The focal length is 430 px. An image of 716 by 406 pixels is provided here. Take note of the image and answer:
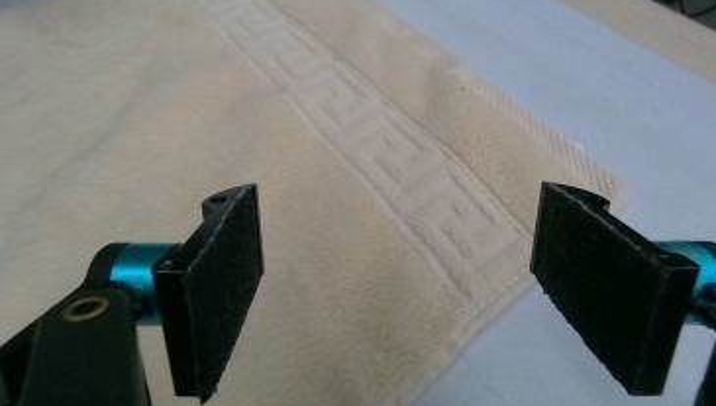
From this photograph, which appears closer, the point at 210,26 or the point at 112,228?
the point at 112,228

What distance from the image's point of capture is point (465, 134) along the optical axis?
0.694ft

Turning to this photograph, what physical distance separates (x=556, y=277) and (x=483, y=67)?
0.171 metres

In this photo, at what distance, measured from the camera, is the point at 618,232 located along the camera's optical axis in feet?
0.254

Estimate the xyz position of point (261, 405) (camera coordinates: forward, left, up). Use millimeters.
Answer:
(149, 34, -70)

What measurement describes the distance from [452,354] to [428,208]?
0.062 meters

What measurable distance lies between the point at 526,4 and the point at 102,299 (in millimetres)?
287

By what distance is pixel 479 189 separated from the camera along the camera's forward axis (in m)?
0.195

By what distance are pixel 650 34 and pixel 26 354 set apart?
31.9 cm

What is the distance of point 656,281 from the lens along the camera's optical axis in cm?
6.8

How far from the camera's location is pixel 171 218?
7.47 inches

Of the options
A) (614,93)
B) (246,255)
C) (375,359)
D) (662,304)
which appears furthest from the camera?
(614,93)

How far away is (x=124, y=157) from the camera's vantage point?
20.9cm

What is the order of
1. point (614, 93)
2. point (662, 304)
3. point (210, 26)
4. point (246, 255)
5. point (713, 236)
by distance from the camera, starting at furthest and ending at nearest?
point (210, 26), point (614, 93), point (713, 236), point (246, 255), point (662, 304)

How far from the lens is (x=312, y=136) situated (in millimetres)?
213

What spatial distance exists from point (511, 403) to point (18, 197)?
9.08 inches

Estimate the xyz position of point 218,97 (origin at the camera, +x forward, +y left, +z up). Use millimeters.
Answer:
(231, 76, 58)

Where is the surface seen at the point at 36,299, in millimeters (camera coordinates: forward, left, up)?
(171, 131, -39)

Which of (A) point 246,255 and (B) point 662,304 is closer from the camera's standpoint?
(B) point 662,304

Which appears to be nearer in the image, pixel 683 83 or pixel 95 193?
pixel 95 193

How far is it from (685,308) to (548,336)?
0.324 ft

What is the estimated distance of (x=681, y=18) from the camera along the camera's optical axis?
0.267 metres

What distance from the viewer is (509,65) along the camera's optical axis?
9.37 inches
